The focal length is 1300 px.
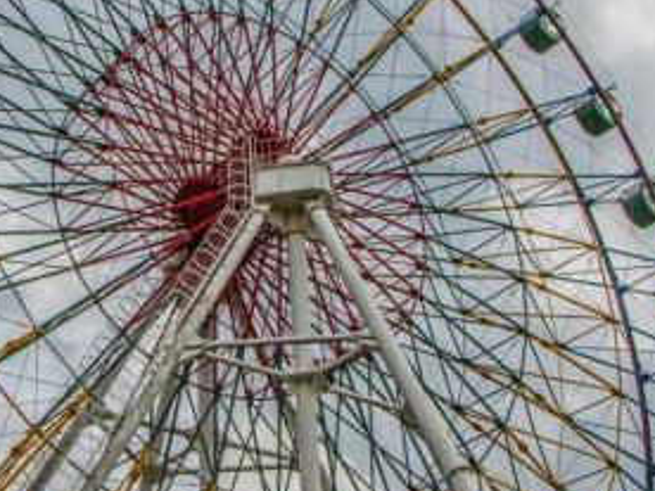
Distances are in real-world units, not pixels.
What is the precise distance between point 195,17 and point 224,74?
4.71ft

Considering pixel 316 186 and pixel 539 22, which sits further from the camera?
pixel 539 22

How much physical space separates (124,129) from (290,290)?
5604 millimetres

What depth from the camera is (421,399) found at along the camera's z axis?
57.0ft

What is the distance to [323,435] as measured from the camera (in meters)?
26.4

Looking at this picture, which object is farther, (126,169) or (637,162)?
(637,162)

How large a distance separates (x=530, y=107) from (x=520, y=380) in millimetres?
5543

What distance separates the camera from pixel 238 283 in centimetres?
2416

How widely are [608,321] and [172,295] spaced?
10.4 metres

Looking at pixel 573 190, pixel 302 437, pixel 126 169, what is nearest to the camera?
pixel 302 437

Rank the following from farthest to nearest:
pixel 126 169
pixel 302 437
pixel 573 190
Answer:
pixel 573 190 → pixel 126 169 → pixel 302 437

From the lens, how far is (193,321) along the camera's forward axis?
19.4 meters

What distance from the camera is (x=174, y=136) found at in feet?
77.7

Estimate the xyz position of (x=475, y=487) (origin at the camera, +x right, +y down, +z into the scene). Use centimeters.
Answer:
(182, 300, 1664)

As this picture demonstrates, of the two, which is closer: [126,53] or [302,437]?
[302,437]

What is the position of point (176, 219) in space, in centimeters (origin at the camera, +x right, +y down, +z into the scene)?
(-276, -48, 2381)

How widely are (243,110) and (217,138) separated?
2.65 ft

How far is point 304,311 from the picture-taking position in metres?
19.8

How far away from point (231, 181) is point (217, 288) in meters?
3.32

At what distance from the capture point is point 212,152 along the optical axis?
23.5 meters

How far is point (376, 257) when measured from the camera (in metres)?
25.7

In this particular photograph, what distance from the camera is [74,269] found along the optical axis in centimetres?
2356

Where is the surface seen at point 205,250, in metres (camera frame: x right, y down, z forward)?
(-1.99, 0.08, 21.19)
